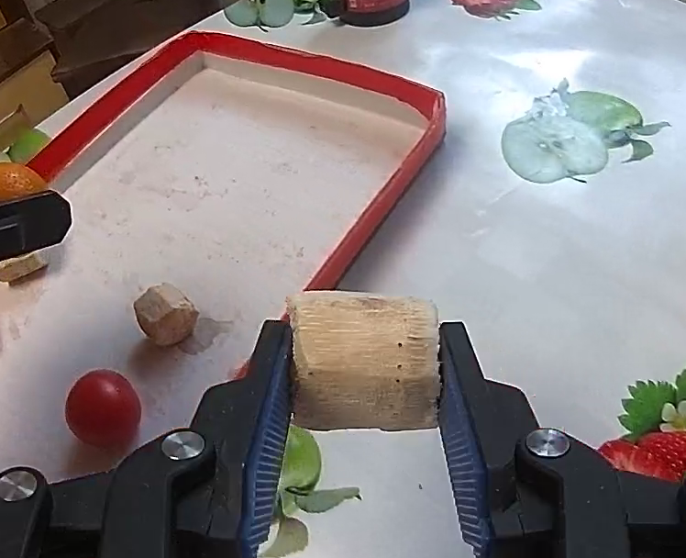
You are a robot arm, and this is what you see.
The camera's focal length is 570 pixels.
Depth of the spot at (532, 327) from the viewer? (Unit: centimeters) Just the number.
22.7
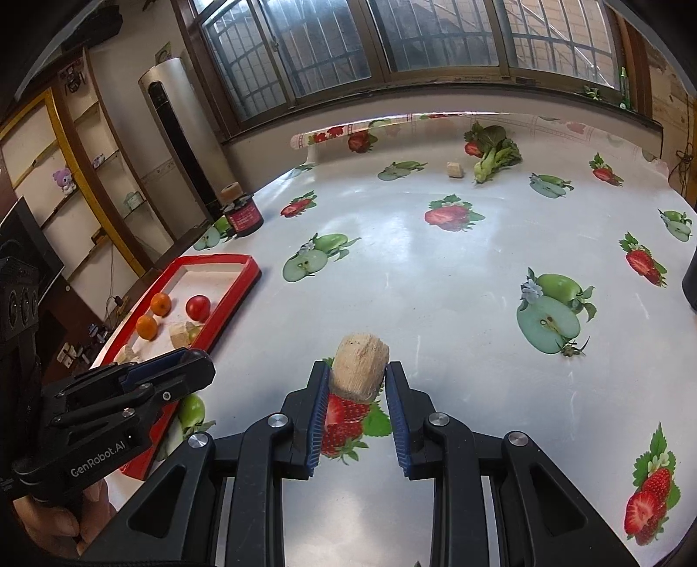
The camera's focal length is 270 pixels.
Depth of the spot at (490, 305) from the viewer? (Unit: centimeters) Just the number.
20.5
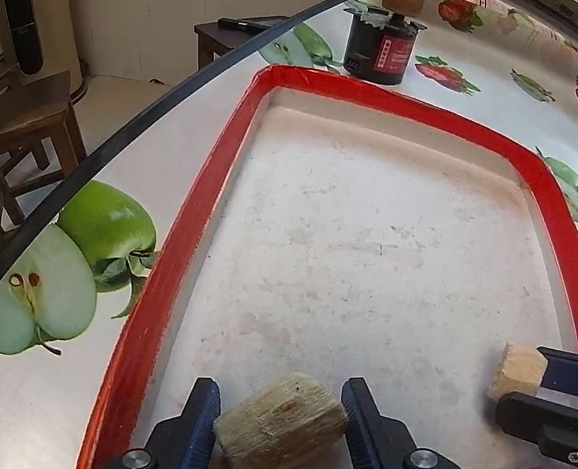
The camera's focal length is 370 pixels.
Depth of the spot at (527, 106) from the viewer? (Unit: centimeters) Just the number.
36.5
